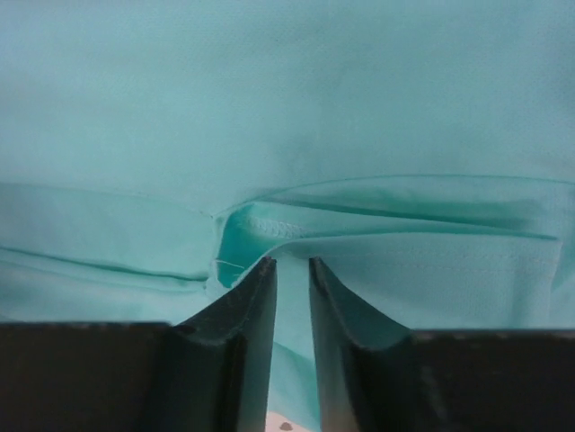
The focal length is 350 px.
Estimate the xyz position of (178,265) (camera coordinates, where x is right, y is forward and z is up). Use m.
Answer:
(-0.071, 0.216, -0.027)

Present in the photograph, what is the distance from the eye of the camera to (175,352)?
3.8cm

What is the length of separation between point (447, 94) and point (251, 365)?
0.416 feet

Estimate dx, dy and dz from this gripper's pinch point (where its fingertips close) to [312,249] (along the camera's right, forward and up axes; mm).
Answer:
(9, 15, 5)

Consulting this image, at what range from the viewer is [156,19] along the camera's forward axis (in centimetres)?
15.6

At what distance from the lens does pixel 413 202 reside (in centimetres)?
16.0

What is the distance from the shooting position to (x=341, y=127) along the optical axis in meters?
0.156

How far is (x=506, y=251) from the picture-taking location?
14.2cm

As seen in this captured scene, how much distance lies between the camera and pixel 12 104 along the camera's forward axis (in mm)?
198

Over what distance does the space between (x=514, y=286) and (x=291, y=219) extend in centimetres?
9.9

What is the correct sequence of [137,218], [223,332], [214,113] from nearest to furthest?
[223,332] → [214,113] → [137,218]

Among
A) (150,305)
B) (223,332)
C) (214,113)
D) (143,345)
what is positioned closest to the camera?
(143,345)

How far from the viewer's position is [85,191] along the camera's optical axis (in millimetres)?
211

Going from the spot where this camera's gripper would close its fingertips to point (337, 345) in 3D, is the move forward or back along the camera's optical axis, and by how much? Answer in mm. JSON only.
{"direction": "back", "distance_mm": 93}

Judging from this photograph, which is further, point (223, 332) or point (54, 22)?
point (54, 22)

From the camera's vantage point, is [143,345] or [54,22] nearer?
[143,345]

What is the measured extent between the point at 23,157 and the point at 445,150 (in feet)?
0.778

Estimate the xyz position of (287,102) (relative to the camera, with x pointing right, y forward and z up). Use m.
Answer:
(-0.003, 0.157, 0.053)

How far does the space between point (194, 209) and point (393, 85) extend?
11.9 centimetres

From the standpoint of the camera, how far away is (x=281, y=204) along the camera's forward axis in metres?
0.172

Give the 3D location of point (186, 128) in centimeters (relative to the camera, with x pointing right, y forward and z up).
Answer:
(-5.4, 17.6, 4.6)

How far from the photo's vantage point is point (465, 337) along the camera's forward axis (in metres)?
0.033

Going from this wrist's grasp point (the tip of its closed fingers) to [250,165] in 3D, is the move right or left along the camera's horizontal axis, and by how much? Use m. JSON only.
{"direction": "left", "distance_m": 0.021}

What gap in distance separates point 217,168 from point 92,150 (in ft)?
0.252

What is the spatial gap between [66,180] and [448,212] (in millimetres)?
215

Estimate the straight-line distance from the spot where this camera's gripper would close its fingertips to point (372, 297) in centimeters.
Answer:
4.4
